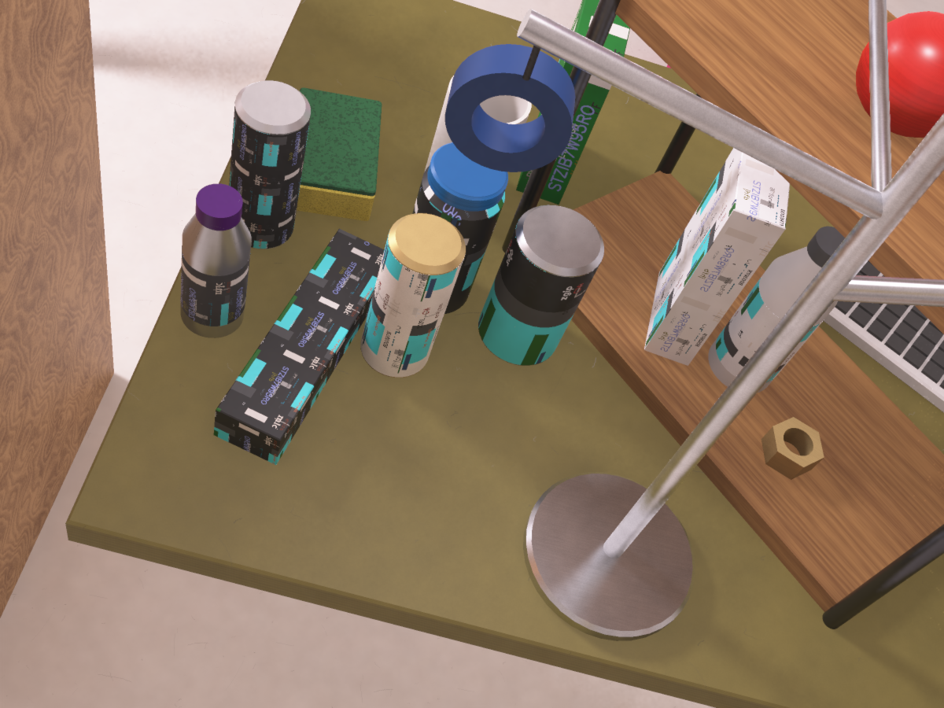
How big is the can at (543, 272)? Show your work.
True size ≈ 13.1 cm
Edges: (500, 359), (574, 211)
Size in pixels = √((574 − 500)² + (359 − 211)²) = 165 px
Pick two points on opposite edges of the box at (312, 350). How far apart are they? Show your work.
True size ≈ 5.3 cm
Edges: (272, 326), (336, 365)
Size in pixels = √((336 − 272)² + (365 − 326)²) = 75 px
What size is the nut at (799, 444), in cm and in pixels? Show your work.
True size ≈ 4.7 cm
Edges: (765, 460), (819, 436)
Size in pixels = √((819 − 765)² + (460 − 436)²) = 59 px
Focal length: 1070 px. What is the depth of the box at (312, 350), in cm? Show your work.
Depth = focal length × true size / size in pixels = 1070 × 5.3 / 75 = 75.6 cm
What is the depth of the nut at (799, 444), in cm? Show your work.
Depth = focal length × true size / size in pixels = 1070 × 4.7 / 59 = 85.2 cm
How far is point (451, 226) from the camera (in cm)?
72.4
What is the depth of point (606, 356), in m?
0.86
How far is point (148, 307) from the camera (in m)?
1.86
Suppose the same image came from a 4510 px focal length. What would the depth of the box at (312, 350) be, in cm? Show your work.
Depth = focal length × true size / size in pixels = 4510 × 5.3 / 75 = 318.7 cm
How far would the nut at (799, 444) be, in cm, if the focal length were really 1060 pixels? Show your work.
Depth = focal length × true size / size in pixels = 1060 × 4.7 / 59 = 84.4 cm
